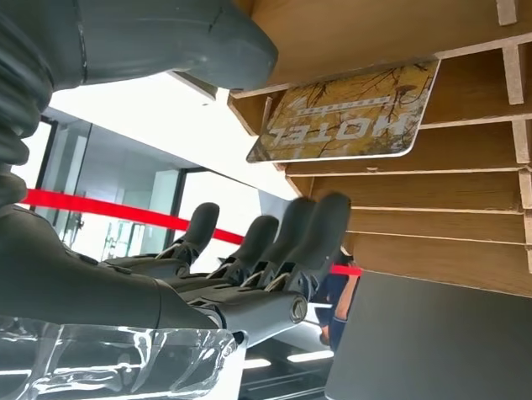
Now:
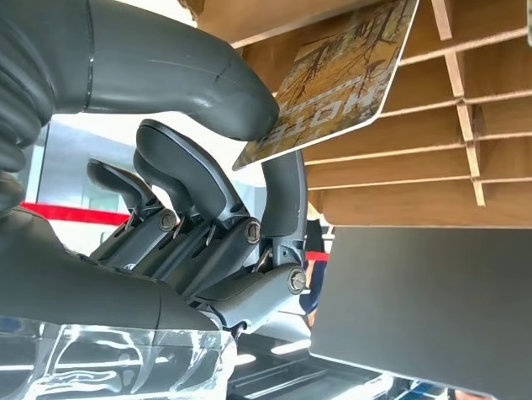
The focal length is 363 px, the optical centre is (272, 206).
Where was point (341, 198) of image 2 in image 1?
[374, 242]
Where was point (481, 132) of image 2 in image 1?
out of view
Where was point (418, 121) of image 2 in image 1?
[471, 180]
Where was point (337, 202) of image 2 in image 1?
[369, 246]
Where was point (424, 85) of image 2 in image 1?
[482, 146]
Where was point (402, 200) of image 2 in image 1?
[442, 254]
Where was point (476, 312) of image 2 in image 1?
[515, 384]
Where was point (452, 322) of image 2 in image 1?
[485, 391]
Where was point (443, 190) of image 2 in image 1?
[490, 251]
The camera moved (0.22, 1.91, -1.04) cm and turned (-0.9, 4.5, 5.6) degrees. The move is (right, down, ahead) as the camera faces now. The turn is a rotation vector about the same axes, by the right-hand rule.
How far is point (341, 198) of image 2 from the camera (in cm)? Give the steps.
Match in image 1: (374, 242)
Lens distortion: small
Corrected for the turn = (374, 242) rotated by (0.9, -4.5, -5.6) degrees = (346, 227)
Parallax in y = 227 - 198 = 29 px
Pixels from centre = 227 - 206 = 21 px
Depth = (focal length * move down - pixels from centre * move ahead) / parallax = (363 * 1.91 - 21 * (-1.04)) / 29 = (693.33 - (-21.84)) / 29 = 715.17 / 29 = 24.7 cm
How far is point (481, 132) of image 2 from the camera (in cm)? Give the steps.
Match in image 1: out of view, so can't triangulate
Estimated depth: about 15.8 cm
